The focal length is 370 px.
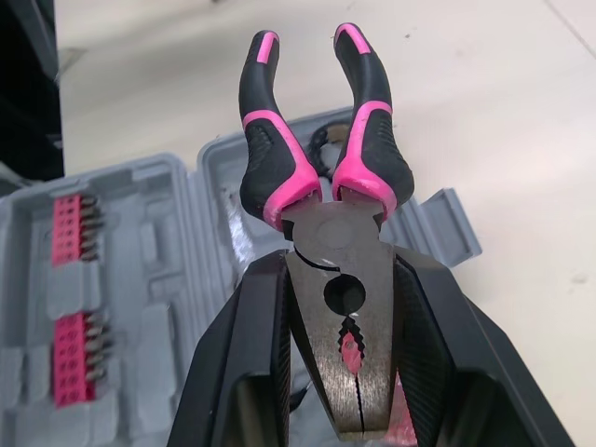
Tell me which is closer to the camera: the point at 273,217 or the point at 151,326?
the point at 273,217

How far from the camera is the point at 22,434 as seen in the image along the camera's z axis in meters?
0.183

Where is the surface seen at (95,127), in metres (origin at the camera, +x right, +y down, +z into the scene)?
(-0.157, -0.074, 0.276)

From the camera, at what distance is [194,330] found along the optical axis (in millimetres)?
194

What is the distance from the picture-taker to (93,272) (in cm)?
21.1

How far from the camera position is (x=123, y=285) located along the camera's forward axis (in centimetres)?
21.4

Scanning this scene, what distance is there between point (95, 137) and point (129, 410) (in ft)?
0.638

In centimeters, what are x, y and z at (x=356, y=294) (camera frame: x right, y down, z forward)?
(1.2, 1.5, 8.1)

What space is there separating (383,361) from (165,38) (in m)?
0.329

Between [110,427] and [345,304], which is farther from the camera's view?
[110,427]

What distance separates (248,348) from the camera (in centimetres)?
6.1

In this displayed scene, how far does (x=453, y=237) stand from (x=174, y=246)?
16.0 centimetres

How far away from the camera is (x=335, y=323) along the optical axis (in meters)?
0.076

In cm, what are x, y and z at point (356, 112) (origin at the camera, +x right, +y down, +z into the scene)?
(1.7, -3.4, 11.2)

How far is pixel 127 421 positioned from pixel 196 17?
312 millimetres

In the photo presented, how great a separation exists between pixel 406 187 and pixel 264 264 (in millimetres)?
43

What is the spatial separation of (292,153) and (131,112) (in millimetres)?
233

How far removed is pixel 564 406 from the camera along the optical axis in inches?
7.37

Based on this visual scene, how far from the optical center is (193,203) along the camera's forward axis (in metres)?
0.227

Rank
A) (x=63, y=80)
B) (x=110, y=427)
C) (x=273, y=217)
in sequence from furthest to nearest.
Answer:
(x=63, y=80)
(x=110, y=427)
(x=273, y=217)

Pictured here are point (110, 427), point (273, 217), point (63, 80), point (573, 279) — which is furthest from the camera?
point (63, 80)

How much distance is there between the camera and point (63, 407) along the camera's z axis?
0.592ft

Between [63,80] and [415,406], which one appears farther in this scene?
[63,80]
